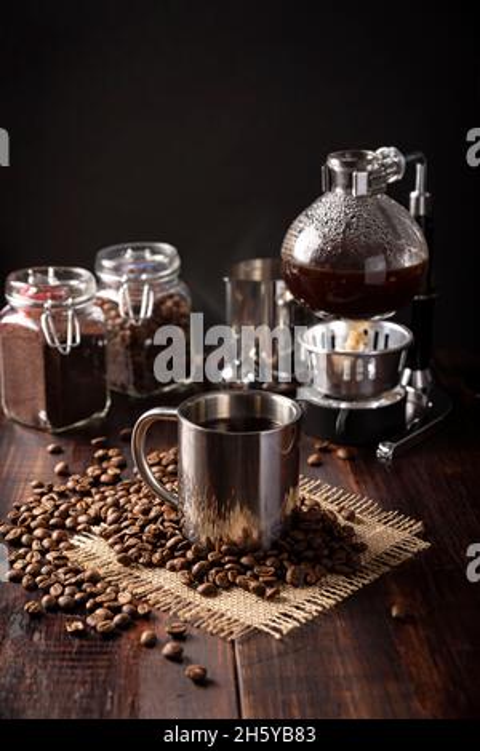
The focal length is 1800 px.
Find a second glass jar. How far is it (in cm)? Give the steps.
Pixel: (140, 310)
Endpoints: (135, 395), (143, 243)
Size in pixels = sqrt((143 - 135)^2 + (395 - 243)^2) = 152 px
Physical size ≈ 12.1 cm
Distance = focal length * physical size / size in pixels = 1800 * 12.1 / 152 = 143.3 cm
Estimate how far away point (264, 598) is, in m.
1.14
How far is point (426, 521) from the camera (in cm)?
123.2
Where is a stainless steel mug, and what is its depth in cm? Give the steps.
Pixel: (229, 464)
Endpoints: (189, 398), (276, 536)
Size in pixels = sqrt((276 - 189)^2 + (536 - 398)^2) = 163 px
Physical size ≈ 10.6 cm
Distance = focal length * physical size / size in pixels = 1800 * 10.6 / 163 = 117.1 cm
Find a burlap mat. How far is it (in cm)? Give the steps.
Pixel: (293, 600)
Endpoints: (79, 564), (428, 545)
Size in pixels = sqrt((428 - 79)^2 + (564 - 545)^2) = 350 px
Physical size ≈ 22.3 cm
Distance = focal length * physical size / size in pixels = 1800 * 22.3 / 350 = 114.7 cm
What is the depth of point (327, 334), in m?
1.40
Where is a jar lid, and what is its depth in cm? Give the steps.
Pixel: (50, 286)
Endpoints: (5, 288), (95, 285)
Size in pixels = sqrt((95 - 5)^2 + (288 - 285)^2) = 90 px
Physical size ≈ 6.8 cm
Distance = focal length * physical size / size in pixels = 1800 * 6.8 / 90 = 136.0 cm
